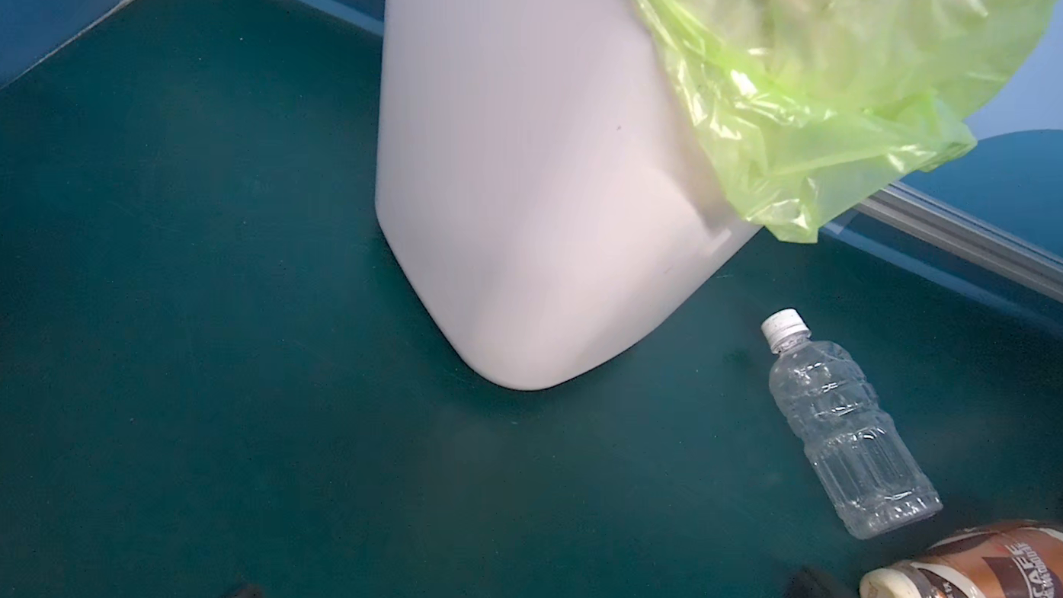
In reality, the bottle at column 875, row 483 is 6 centimeters wide.
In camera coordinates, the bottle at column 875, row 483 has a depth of 34 centimeters.
